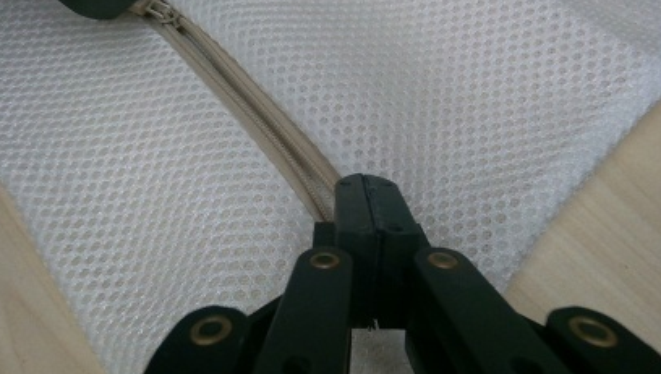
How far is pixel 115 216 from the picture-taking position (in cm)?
11.9

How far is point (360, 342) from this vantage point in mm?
87

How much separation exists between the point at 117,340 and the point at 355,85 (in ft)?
0.369

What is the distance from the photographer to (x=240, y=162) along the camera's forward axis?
11.9 cm

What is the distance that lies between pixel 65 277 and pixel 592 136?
0.178 metres

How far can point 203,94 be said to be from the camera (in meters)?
0.128

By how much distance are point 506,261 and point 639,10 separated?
0.345ft

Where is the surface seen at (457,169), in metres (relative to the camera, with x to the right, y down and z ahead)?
(0.041, -0.006, 0.115)

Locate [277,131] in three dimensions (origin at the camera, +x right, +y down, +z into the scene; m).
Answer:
(-0.018, -0.019, 0.123)

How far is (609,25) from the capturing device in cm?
12.4

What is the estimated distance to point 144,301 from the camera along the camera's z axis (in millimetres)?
110

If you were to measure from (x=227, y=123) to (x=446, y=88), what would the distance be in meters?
0.078

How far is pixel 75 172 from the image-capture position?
124mm

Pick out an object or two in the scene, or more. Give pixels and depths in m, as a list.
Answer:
- zipper tape (313,180): 0.110 m

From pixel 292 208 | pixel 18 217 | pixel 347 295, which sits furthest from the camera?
pixel 18 217

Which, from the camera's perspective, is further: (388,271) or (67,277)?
(67,277)

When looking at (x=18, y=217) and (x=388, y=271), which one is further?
(x=18, y=217)

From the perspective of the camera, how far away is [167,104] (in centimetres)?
12.9
